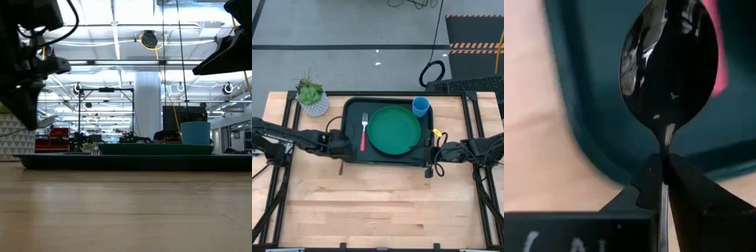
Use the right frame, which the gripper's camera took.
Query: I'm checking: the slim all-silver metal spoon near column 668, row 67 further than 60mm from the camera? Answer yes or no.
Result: yes
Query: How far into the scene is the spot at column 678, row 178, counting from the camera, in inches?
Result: 3.1in
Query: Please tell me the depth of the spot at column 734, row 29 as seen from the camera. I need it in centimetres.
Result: 18.5cm
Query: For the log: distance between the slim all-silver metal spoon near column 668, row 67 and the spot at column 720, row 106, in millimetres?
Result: 109mm
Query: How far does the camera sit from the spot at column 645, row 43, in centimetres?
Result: 9.4cm
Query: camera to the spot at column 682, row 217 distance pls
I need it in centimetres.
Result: 7.5cm
